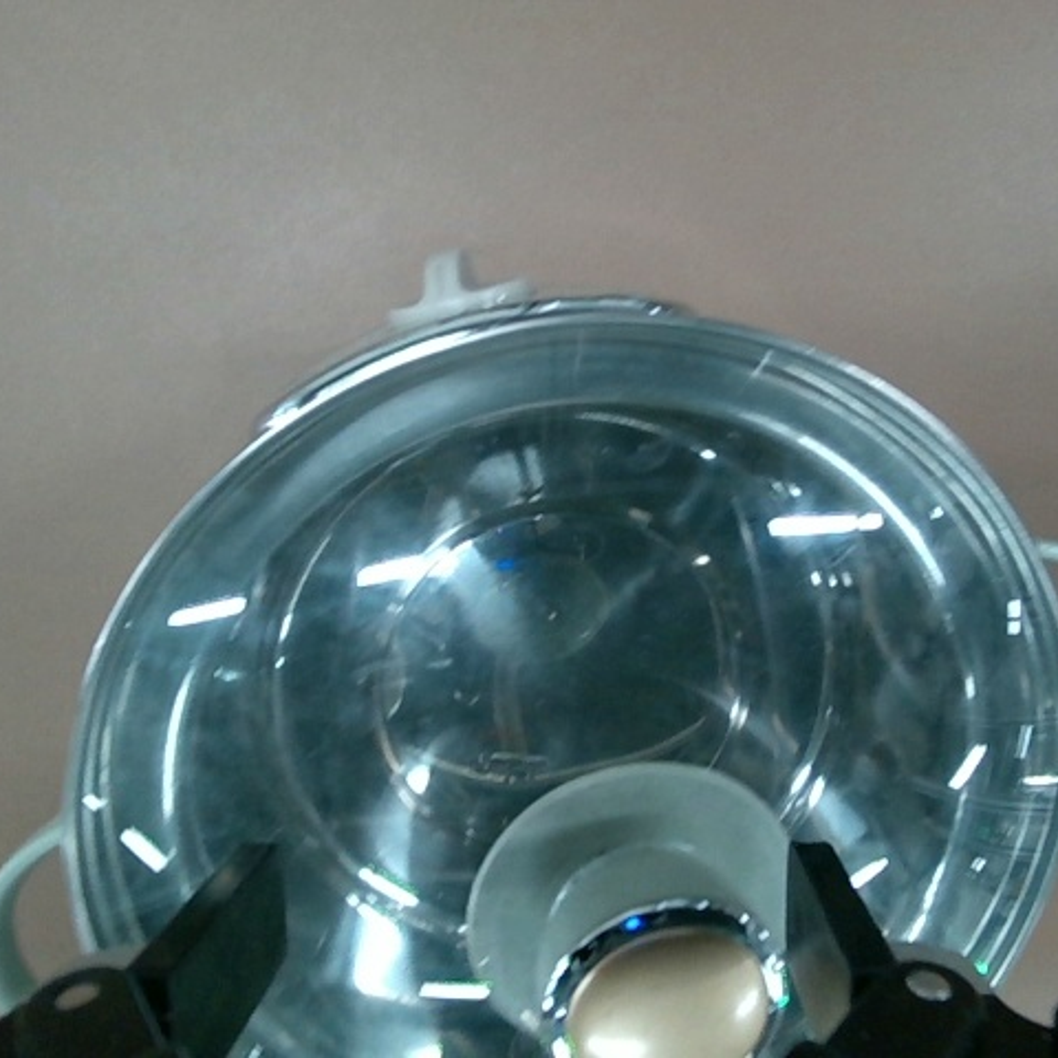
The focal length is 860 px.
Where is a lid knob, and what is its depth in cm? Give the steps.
Pixel: (651, 981)
Endpoints: (574, 991), (768, 991)
Span in the image = 768 − 574 = 194 px
True span ≈ 3.4 cm
Depth = focal length × true span ÷ span in the image = 860 × 3.4 ÷ 194 = 15.1 cm
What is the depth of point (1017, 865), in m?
0.212
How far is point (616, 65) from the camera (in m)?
0.295
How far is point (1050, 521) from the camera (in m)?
0.360
